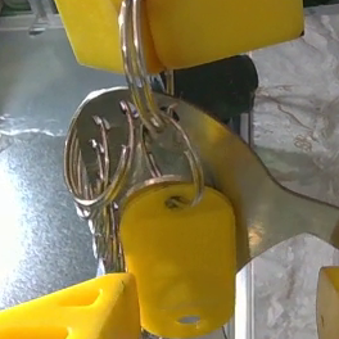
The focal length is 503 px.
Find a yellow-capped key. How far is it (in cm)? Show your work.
Pixel: (180, 260)
Edges: (125, 261), (235, 255)
Apparent span = √((235 − 125)² + (261 − 255)²) = 110 px
Physical span ≈ 2.3 cm
Depth = focal length × physical span / apparent span = 503 × 2.3 / 110 = 10.5 cm
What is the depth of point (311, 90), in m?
0.572
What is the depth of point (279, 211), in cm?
10.4
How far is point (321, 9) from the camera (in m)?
0.696
